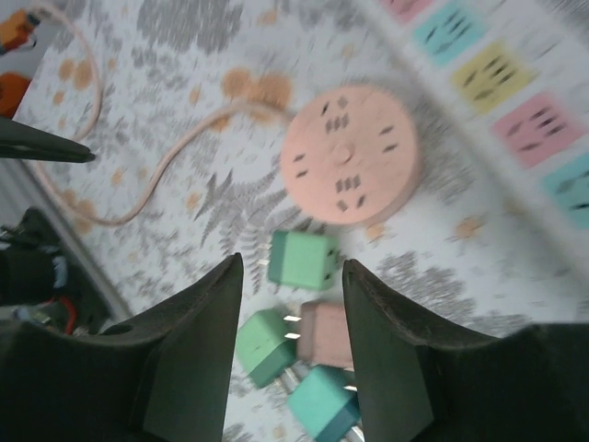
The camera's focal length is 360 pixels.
In physical terms, which is narrower: the round pink socket or the green plug?
green plug
To get the loose plugs to the round pink socket, which way does it have to go in the frame: down or up?
up
The green plug remains still. In the picture, must the round pink socket travel down or up to get to it?
down
